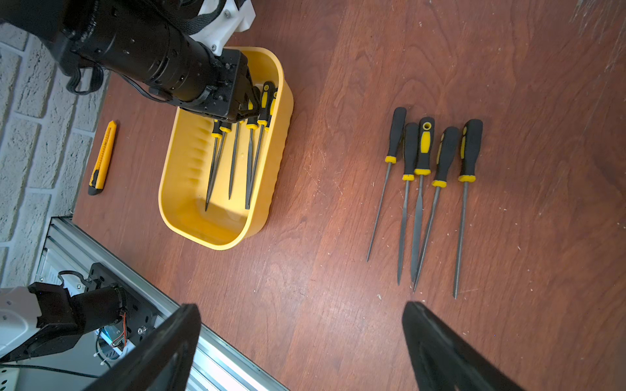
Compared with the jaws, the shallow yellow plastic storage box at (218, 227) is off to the left.
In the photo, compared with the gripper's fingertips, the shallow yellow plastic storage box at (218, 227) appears higher.
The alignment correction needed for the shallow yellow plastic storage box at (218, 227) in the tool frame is 13 centimetres left and 11 centimetres down.
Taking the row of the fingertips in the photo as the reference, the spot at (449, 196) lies above it.
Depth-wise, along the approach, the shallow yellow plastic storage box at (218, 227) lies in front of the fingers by 22 centimetres.
